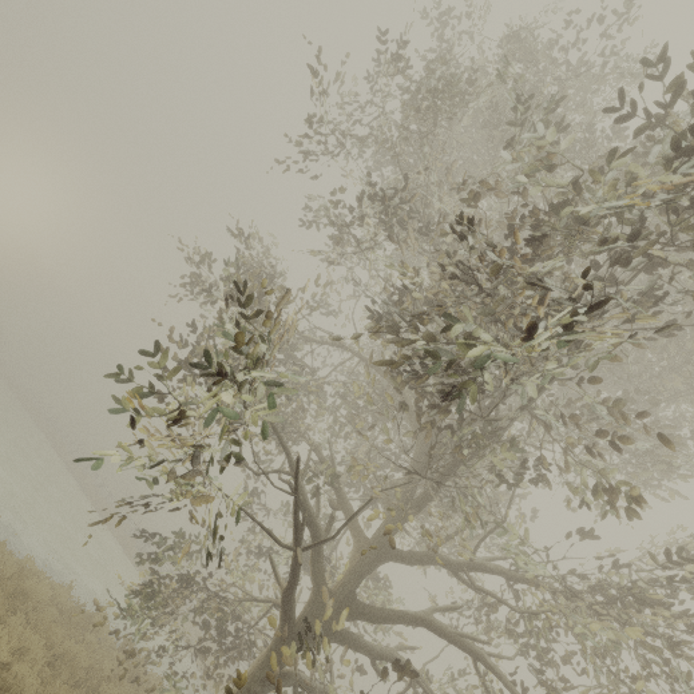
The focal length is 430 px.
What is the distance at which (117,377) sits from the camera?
165 inches

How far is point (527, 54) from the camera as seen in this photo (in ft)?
29.0

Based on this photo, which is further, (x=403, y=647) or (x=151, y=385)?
(x=403, y=647)

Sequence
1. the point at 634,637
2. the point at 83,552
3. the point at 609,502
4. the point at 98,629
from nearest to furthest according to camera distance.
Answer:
the point at 609,502 < the point at 634,637 < the point at 98,629 < the point at 83,552

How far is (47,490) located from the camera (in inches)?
950

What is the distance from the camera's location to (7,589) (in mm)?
7731

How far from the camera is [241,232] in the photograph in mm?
9161

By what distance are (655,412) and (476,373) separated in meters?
9.50

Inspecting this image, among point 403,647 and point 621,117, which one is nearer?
point 621,117

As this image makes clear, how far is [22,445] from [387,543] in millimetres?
31038

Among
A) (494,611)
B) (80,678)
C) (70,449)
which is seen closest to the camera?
(494,611)

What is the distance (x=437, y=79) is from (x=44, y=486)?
94.6ft

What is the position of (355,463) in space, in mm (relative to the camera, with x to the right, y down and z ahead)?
(76, 1327, 4938)

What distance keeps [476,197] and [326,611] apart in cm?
490

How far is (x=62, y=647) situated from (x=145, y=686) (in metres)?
3.59

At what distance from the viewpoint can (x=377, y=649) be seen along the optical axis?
7.20 metres

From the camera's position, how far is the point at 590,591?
22.6 feet

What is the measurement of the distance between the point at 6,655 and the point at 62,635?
2.09 m

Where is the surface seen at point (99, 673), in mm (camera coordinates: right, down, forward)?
(-5405, 7091, 9095)

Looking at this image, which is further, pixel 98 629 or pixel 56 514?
pixel 56 514
